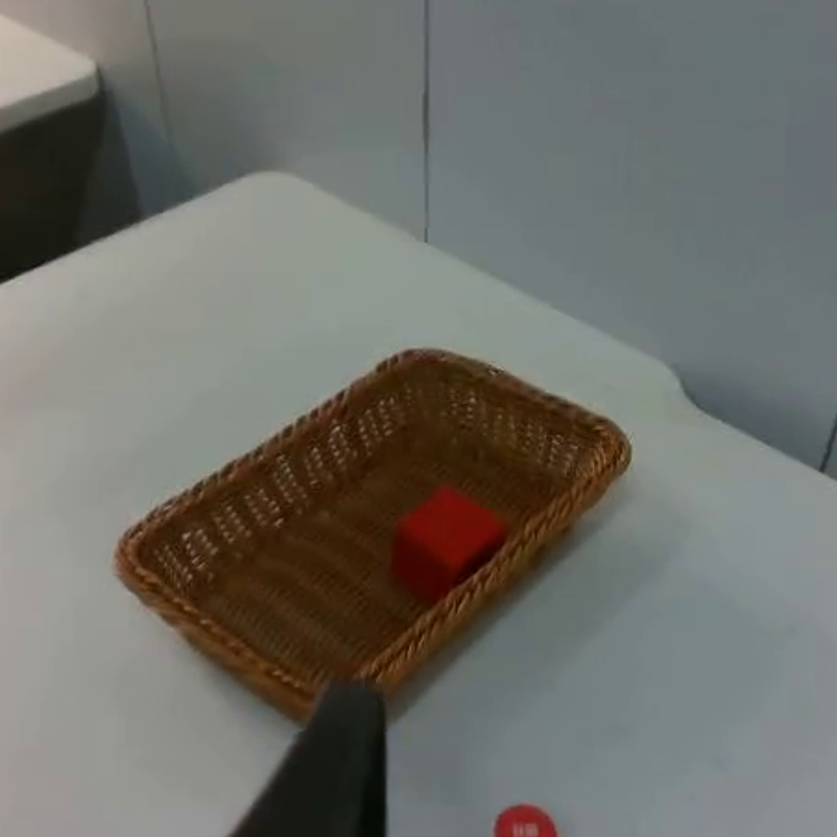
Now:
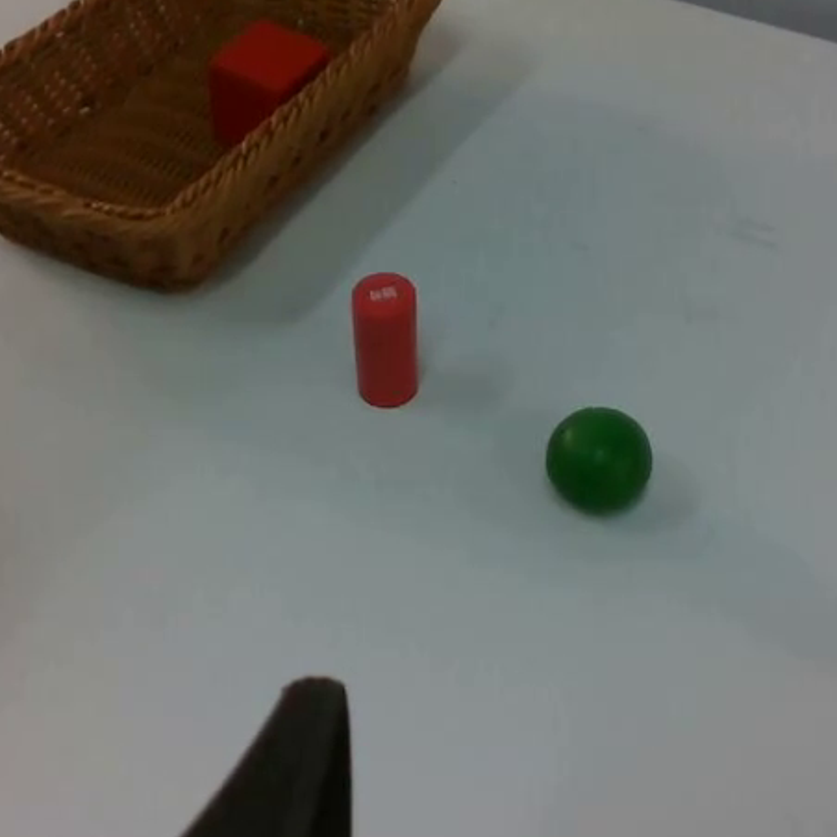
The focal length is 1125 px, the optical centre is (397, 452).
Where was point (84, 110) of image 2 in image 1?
[279, 521]
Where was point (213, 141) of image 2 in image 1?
[388, 571]
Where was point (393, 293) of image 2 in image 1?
[535, 831]
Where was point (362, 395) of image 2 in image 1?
out of view
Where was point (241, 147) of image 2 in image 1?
[414, 628]
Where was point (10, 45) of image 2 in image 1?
[226, 468]
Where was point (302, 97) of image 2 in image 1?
[476, 579]
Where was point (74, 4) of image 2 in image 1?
[286, 432]
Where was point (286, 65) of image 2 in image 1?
[466, 539]
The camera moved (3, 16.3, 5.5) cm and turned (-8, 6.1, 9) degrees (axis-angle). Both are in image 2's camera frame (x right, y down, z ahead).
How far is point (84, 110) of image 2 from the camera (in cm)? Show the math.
In image 1: (279, 521)
Lens distortion: small
With the camera's turn undone = (279, 521) rotated by (8, -6.1, -9) degrees = (156, 391)
Shift in y = 391 - 110 = 281 px
Pixels from centre = 391 - 452 = -61 px
Depth = (focal length × move down - pixels from centre × move ahead) / shift = (1125 × 16.3 - (-61) × 5.5) / 281 = (18337.5 - (-335.5)) / 281 = 18673 / 281 = 66.5 cm
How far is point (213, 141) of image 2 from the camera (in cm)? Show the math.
In image 1: (388, 571)
Lens distortion: small
With the camera's turn undone = (388, 571) rotated by (8, -6.1, -9) degrees = (275, 424)
Shift in y = 424 - 141 = 283 px
Pixels from centre = 424 - 452 = -28 px
Depth = (focal length × move down - pixels from centre × move ahead) / shift = (1125 × 16.3 - (-28) × 5.5) / 283 = (18337.5 - (-154)) / 283 = 18491.5 / 283 = 65.3 cm
